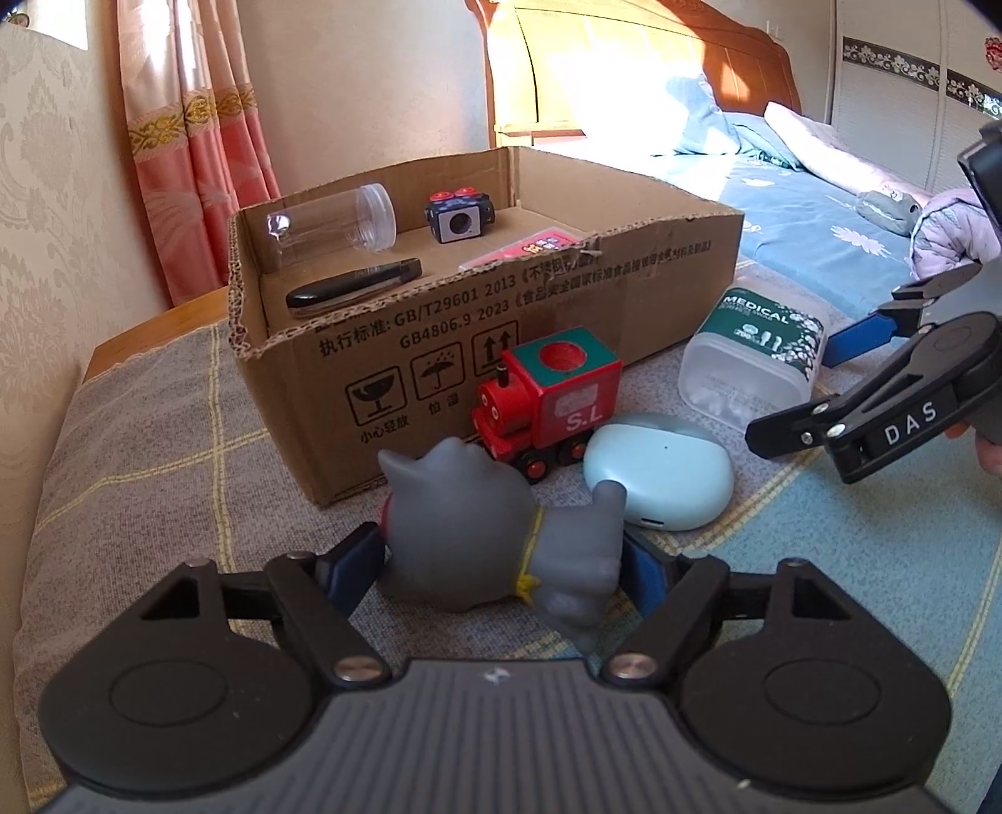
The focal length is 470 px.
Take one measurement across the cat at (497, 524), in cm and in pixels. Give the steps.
Actual size ≈ 4.3 cm
Opposite edges: (474, 608), (513, 468)
Size in the image = √((513 − 474)² + (608 − 468)²) = 145 px
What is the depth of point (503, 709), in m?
0.052
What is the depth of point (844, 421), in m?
0.124
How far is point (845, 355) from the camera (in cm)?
21.6
